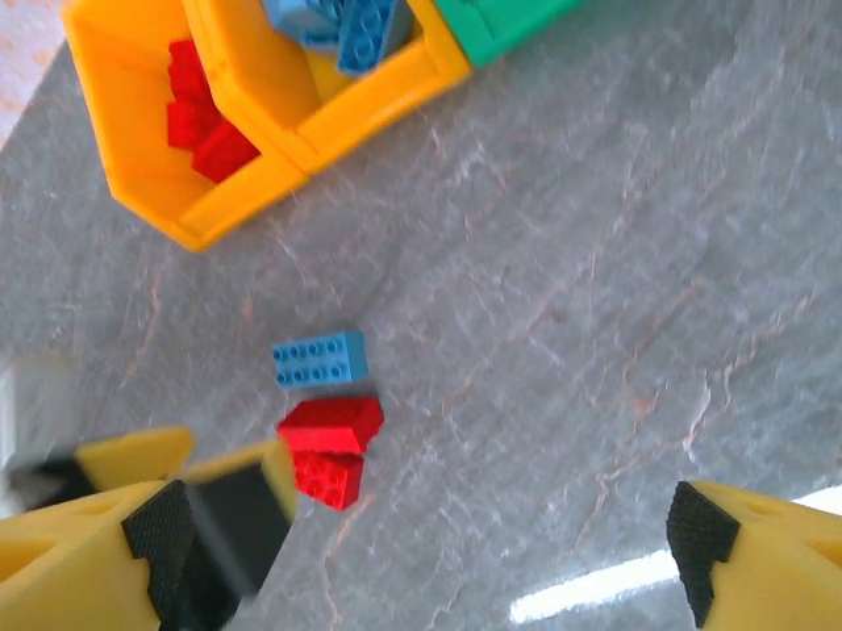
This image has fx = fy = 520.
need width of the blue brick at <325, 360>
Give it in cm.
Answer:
Best guess: 3.1 cm.
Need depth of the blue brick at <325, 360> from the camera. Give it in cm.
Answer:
It's roughly 33.8 cm from the lens.
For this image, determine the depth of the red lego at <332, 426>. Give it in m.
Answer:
The red lego at <332, 426> sits about 0.321 m away.
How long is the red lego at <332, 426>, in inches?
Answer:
My estimate is 2.7 in.
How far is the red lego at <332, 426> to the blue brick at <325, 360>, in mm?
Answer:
Just about 44 mm.
